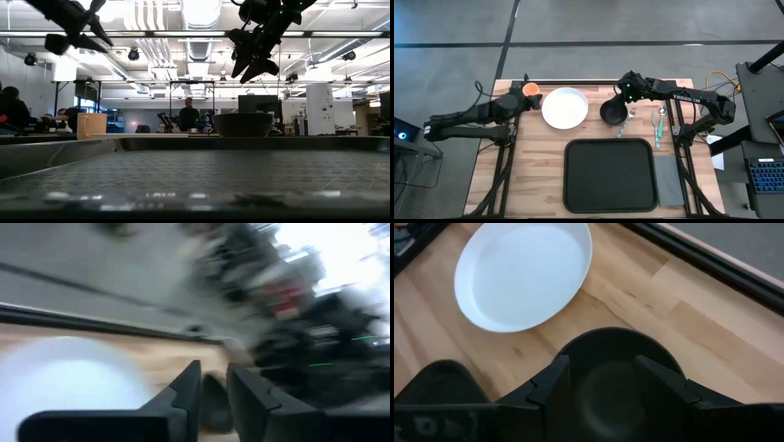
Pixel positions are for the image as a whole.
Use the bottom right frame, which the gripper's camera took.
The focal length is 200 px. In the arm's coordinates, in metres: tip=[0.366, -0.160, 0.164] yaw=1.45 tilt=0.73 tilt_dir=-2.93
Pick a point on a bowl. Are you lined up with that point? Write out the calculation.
Bowl: at (616, 387)
Where the gripper would land if lowered vertically: (630, 383)
Offset right in the image ~ -0.018 m
Offset up in the image ~ -0.003 m
Image right, in the arm's axes = (cos(yaw), sin(yaw)) = (cos(1.45), sin(1.45)) = (0.121, 0.993)
Image up, in the arm's axes = (-sin(yaw), cos(yaw)) = (-0.993, 0.121)
Move = offset right * image right + offset up * image up = -0.018 * (0.121, 0.993) + (-0.003) * (-0.993, 0.121) = (0.001, -0.018) m
Goal = tip + move = (0.366, -0.160) + (0.001, -0.018) = (0.367, -0.178) m
Length of the move = sqrt(0.001**2 + (-0.018)**2) = 0.018 m
Lined up (within 0.02 m)? 0.018 < 0.02, so yes
